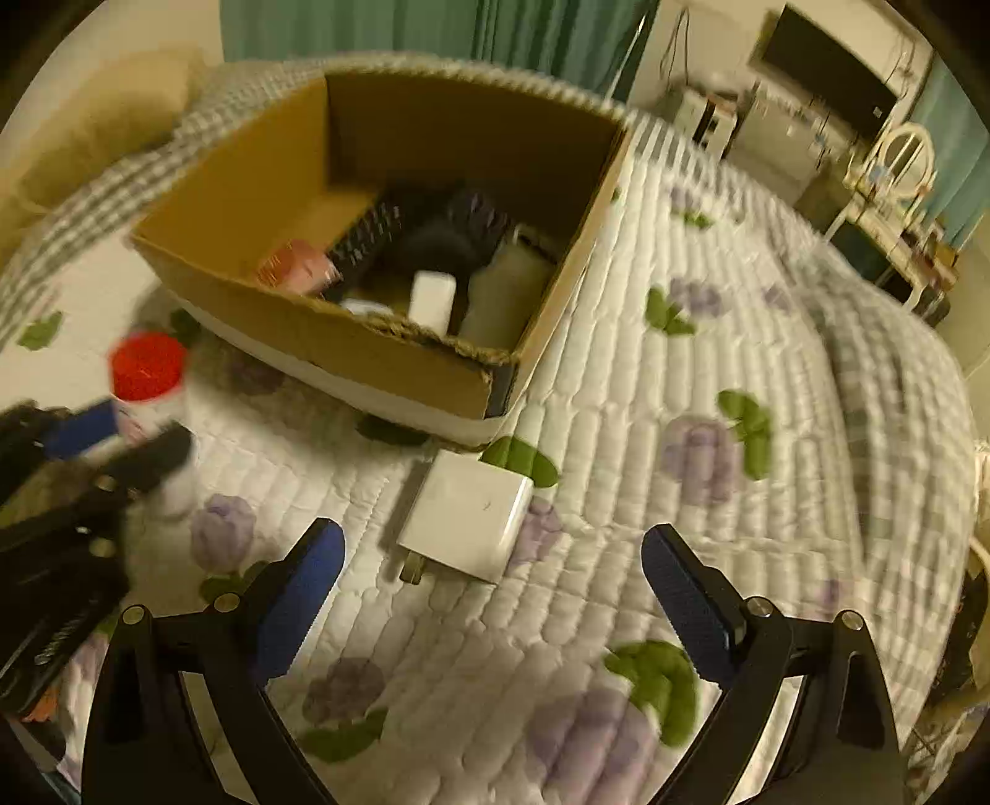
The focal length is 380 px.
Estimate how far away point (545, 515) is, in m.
0.184
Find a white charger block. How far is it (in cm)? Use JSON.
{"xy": [467, 523], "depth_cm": 16.6}
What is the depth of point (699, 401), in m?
0.183
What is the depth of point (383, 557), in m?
0.179
